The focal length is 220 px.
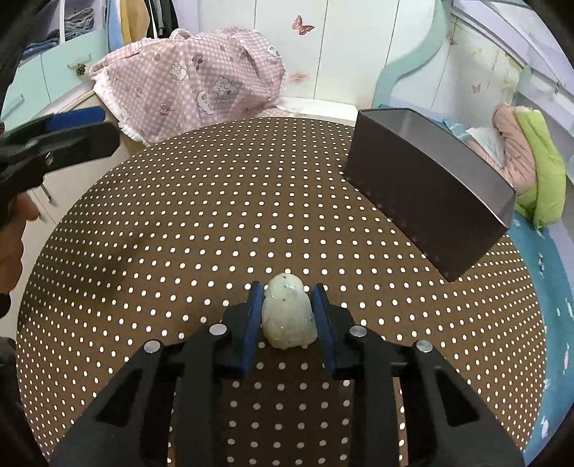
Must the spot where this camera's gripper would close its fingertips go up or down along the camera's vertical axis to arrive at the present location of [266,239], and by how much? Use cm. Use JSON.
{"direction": "up", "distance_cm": 3.3}

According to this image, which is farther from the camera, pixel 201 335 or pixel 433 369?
pixel 201 335

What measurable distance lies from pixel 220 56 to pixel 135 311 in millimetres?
838

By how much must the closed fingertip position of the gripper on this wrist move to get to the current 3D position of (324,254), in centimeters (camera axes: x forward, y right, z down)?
(2.3, 2.5, -2.3)

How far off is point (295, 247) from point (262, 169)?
0.304 feet

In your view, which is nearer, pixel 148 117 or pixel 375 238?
pixel 375 238

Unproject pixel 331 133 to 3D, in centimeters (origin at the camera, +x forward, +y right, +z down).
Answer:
(26.2, 5.8, -12.9)

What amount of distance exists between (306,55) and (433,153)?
1309mm

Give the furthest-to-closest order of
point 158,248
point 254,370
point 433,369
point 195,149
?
point 195,149 > point 158,248 > point 254,370 > point 433,369

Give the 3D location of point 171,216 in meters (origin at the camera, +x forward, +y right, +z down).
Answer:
(0.165, -0.095, -0.014)

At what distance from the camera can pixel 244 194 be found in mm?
184

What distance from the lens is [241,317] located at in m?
0.086

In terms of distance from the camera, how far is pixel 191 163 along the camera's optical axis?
211mm

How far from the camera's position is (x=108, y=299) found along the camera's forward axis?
0.116m

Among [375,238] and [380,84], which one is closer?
[375,238]

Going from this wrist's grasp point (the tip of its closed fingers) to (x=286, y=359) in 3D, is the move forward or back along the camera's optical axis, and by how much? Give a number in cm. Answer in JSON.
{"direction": "back", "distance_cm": 2.1}

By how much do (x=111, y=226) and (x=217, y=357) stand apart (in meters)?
0.170

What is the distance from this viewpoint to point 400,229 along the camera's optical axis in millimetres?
170

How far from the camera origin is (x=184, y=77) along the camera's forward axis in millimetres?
492

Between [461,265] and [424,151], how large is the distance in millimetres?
87

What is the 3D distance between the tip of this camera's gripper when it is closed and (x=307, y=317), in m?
0.023

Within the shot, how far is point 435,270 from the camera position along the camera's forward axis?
0.145 meters

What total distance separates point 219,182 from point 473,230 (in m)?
0.208

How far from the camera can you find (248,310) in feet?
0.298

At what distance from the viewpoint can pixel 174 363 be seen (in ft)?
0.197

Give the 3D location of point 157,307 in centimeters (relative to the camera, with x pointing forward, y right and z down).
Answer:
(11.9, -8.3, 4.7)

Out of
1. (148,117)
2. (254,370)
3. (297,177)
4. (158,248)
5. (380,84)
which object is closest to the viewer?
(254,370)
